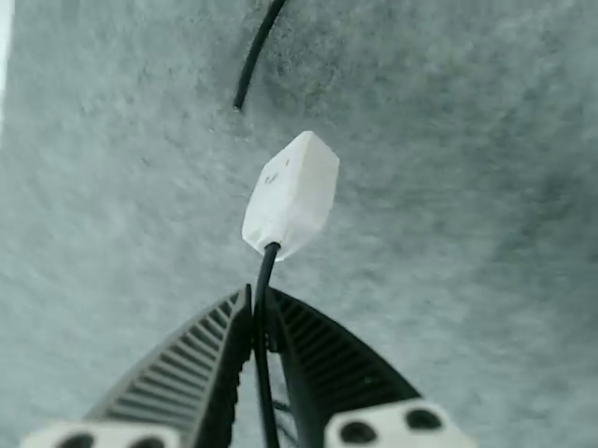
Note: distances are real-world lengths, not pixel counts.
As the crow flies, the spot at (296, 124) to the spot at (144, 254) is 13.3 centimetres.
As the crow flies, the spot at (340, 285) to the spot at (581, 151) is 13.3 centimetres.
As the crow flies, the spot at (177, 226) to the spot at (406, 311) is 14.5 centimetres.
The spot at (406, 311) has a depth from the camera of 23.7 centimetres.
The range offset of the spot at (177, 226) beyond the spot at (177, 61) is 3.5 centimetres.
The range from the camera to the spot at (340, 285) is 24.3 centimetres.
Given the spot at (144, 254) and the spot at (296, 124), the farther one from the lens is the spot at (144, 254).
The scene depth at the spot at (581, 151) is 19.0 centimetres.
